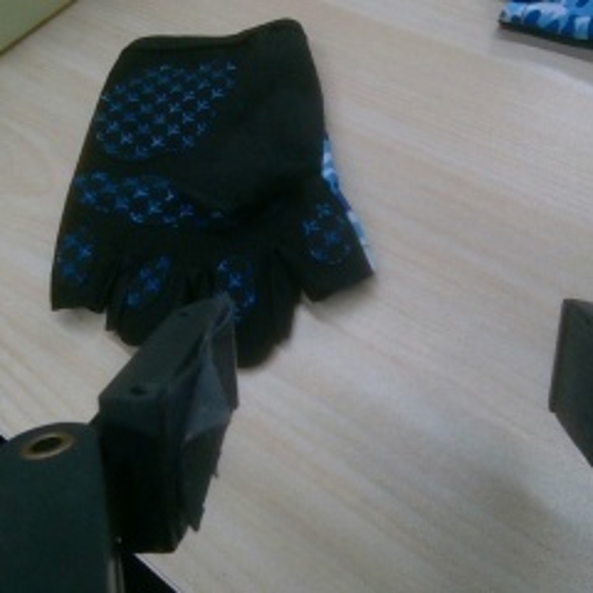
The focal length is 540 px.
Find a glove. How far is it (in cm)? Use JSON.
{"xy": [208, 213], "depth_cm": 15.8}
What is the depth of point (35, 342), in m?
0.153
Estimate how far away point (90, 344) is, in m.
0.151
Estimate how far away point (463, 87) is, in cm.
18.9
